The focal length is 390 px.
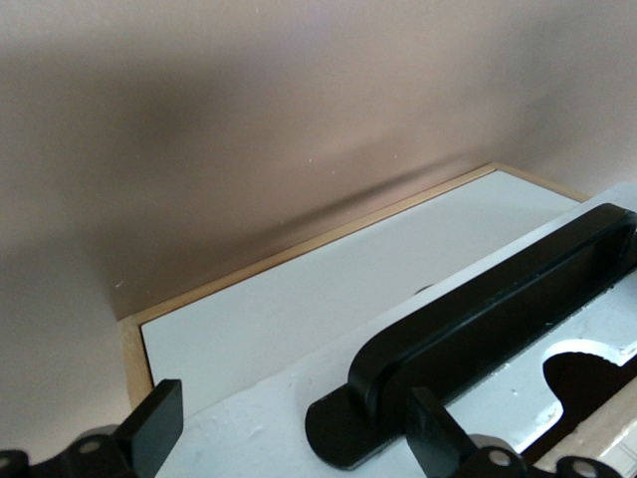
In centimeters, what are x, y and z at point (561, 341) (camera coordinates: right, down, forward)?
(11.8, 4.8, 18.8)

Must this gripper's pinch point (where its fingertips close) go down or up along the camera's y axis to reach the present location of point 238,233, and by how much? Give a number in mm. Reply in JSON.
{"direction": "up", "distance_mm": 69}

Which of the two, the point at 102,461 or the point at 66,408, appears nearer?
the point at 102,461

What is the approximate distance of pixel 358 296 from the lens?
26.1cm

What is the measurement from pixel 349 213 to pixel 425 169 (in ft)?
0.259

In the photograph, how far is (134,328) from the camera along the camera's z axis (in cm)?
24.4

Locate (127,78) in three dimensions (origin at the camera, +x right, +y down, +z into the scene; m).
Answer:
(-0.095, -0.081, 0.188)

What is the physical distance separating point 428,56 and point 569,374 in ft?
0.725

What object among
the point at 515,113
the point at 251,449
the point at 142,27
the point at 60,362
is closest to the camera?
the point at 251,449

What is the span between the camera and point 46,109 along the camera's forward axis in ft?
0.582

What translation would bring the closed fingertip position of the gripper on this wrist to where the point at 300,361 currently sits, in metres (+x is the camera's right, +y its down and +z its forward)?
(0.000, -0.004, 0.024)

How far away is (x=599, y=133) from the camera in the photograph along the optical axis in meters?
0.449

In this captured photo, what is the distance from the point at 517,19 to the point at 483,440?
32.1 centimetres

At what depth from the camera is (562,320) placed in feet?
0.650

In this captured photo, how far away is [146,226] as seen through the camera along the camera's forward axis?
0.748 feet

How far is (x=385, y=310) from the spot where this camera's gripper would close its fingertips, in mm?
102

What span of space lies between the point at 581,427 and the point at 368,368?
8.8cm

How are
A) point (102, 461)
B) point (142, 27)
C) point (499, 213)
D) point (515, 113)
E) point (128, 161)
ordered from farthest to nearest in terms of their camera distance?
point (515, 113), point (499, 213), point (128, 161), point (142, 27), point (102, 461)

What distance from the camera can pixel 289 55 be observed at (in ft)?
0.732

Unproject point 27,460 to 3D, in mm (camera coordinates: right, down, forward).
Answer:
(-77, 57, 101)

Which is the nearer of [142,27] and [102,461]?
[102,461]

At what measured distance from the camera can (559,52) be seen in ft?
1.133

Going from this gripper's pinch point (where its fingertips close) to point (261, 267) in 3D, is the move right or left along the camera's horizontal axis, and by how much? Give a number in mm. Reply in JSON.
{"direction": "left", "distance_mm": 34}

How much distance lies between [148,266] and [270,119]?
4.66 inches

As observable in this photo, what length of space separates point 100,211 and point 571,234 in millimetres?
251

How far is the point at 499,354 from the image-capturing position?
18.4 cm
